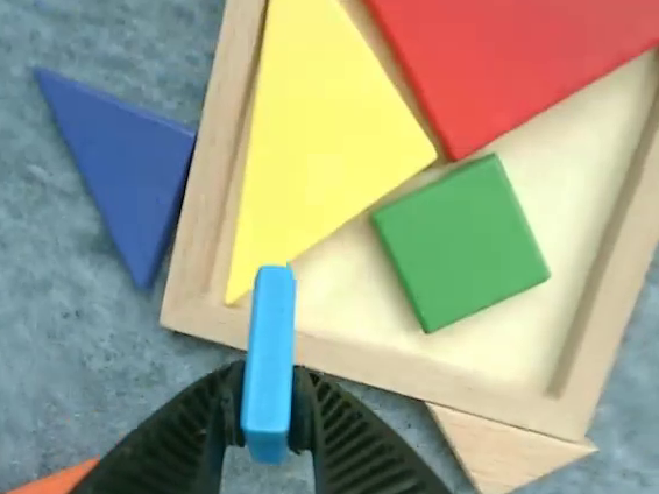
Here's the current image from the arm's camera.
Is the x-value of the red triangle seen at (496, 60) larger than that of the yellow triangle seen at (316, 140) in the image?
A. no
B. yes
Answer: B
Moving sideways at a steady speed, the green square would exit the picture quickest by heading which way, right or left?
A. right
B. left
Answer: A
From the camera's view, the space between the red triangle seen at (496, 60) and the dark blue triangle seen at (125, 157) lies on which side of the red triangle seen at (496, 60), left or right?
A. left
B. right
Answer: A
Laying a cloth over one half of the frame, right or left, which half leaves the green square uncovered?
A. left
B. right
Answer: A
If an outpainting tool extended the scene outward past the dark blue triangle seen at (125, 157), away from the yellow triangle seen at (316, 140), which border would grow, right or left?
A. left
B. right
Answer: A
